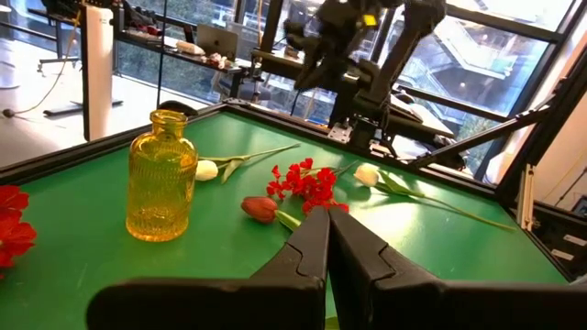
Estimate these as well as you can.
Sweeping your eyes across this photo in one direction, from which side, right or left, should you start so that the yellow vase is seen before the white bud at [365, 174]? Answer in JSON.
Answer:
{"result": "left"}
Before grasping, the arm should get the yellow vase into the image centre. Should the camera yaw right or left? Answer in JSON.
Answer:
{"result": "left"}
Moving straight at a fixed speed, which of the yellow vase or the white bud would take the camera more seconds to touch? Answer in JSON.
Answer:
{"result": "the white bud"}
